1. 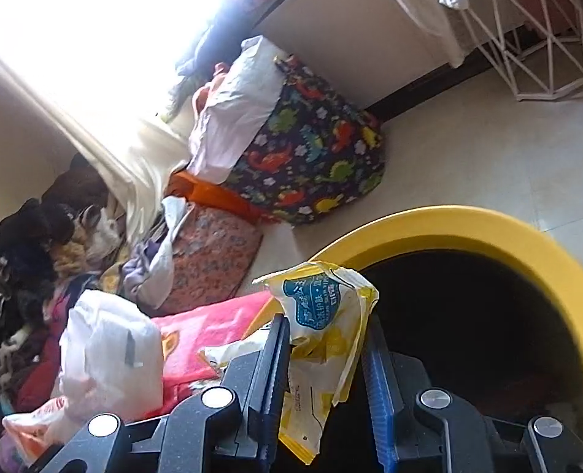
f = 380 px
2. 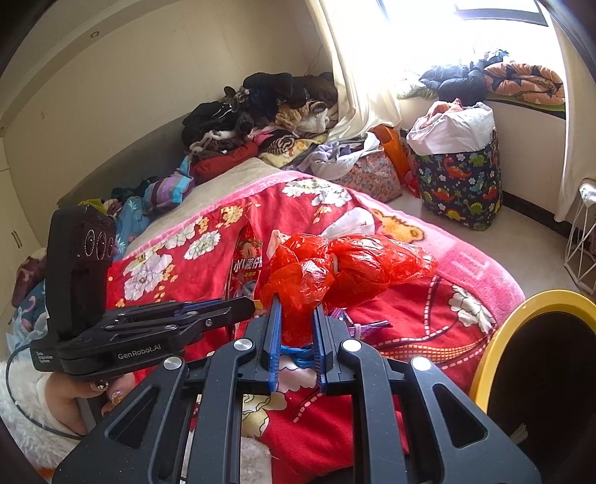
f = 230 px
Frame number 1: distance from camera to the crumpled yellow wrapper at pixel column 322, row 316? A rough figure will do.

115 mm.

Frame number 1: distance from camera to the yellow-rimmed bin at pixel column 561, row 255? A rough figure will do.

138 mm.

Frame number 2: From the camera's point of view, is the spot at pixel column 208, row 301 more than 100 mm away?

Yes.

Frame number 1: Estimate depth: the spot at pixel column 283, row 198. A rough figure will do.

1293 mm.

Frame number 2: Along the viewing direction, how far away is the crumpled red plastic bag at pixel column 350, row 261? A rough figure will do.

139 mm.

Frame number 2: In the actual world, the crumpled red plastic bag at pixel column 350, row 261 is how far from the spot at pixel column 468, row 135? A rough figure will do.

1030 mm.

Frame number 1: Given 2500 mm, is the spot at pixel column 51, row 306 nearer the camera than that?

Yes.

